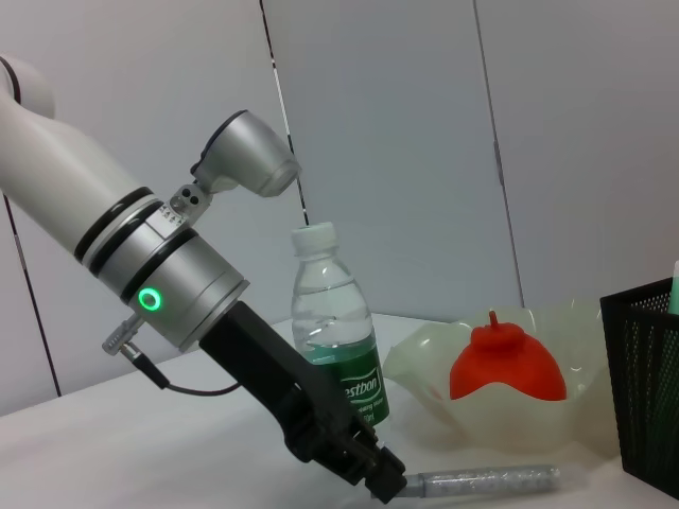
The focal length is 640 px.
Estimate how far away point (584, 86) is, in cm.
58.5
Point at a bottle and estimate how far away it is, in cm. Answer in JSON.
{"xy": [340, 340], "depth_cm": 44.8}
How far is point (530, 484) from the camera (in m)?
0.398
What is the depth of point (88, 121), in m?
0.847
